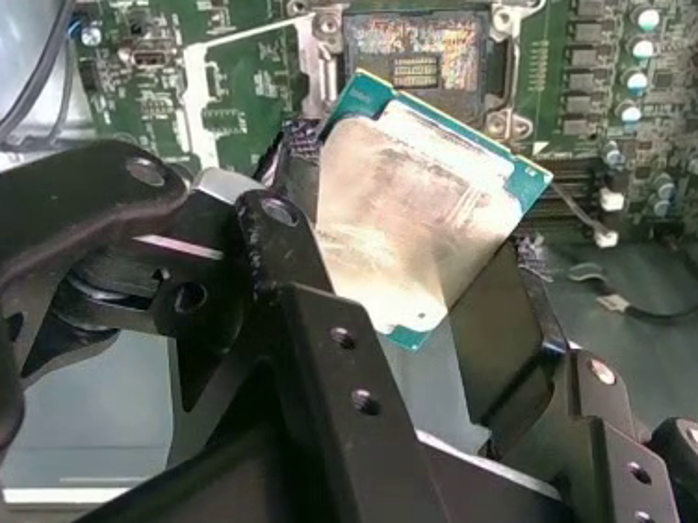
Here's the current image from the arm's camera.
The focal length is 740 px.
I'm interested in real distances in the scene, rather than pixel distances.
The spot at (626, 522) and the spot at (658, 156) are 11.1in apart.
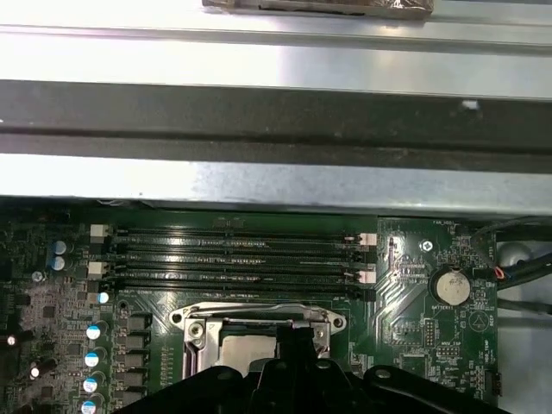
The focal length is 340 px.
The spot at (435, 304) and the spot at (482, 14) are 8.3in apart.
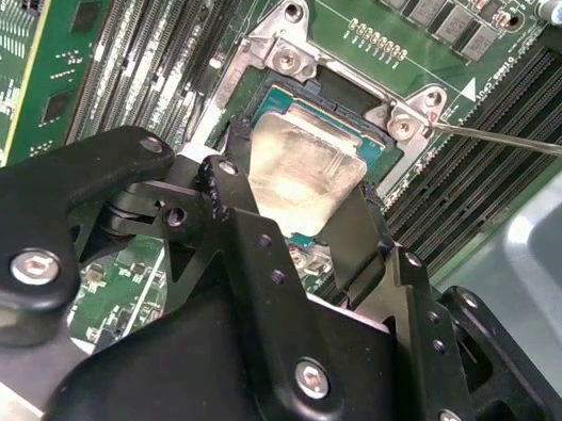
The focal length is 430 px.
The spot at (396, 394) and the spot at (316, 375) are 0.9in apart.
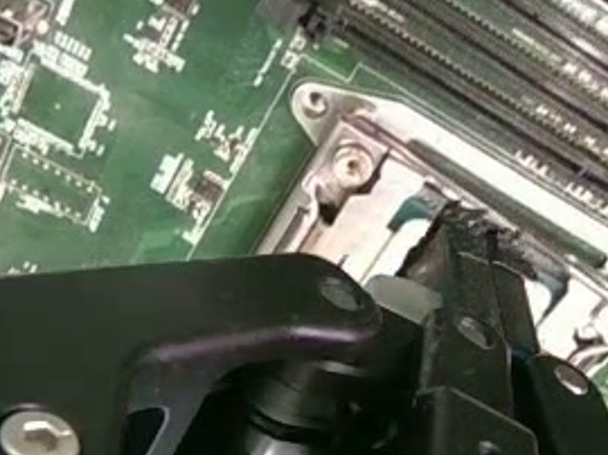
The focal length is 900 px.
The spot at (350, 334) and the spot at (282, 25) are 2.9in apart.
